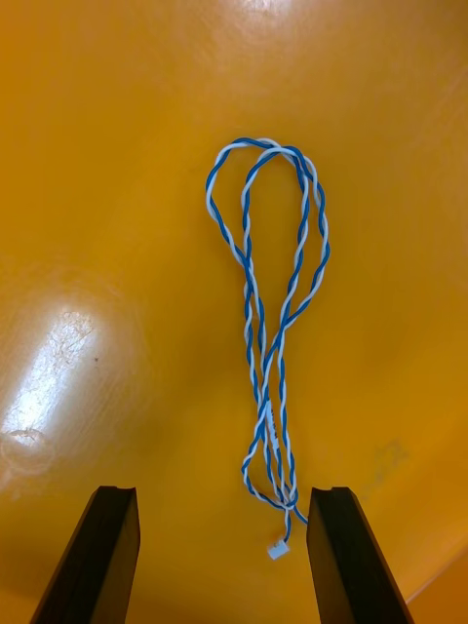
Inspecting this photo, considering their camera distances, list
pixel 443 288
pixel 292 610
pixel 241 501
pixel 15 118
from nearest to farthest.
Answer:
1. pixel 15 118
2. pixel 443 288
3. pixel 241 501
4. pixel 292 610

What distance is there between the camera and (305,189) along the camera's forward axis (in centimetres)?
11.4

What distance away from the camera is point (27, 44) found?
0.100m

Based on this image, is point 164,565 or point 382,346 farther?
point 164,565

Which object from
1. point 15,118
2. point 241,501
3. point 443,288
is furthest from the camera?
point 241,501

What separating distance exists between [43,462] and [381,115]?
16.3cm

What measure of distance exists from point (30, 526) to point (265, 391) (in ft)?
0.368

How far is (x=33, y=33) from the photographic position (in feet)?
0.325

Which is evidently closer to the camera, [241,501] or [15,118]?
[15,118]

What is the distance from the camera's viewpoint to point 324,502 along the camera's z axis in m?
0.093

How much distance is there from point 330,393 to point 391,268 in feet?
0.158

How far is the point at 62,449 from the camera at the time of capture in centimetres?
14.2

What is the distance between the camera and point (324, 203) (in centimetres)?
11.6

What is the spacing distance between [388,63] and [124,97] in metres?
0.073

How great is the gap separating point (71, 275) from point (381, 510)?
0.151m

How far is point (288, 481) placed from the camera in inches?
5.88

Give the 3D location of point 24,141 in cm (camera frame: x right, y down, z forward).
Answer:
(-5.6, -4.8, 10.7)

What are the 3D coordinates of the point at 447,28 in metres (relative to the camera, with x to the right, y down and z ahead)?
(0.059, -0.076, 0.102)

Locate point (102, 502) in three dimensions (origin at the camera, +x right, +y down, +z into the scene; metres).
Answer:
(-0.030, 0.047, 0.093)

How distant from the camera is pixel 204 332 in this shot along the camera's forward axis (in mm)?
128

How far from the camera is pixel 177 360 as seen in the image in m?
0.131

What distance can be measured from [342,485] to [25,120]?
0.544 feet

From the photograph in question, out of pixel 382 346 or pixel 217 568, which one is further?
pixel 217 568
